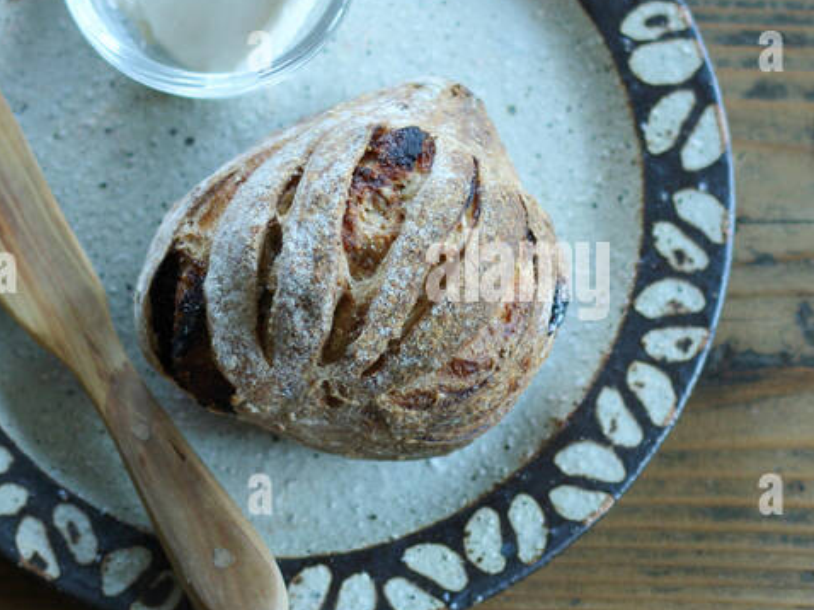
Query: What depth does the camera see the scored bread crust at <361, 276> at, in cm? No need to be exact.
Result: 50
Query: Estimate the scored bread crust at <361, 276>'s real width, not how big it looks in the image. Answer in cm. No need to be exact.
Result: 9
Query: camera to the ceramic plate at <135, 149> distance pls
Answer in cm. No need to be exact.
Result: 56
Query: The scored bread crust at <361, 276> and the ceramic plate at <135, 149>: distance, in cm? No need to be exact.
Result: 9
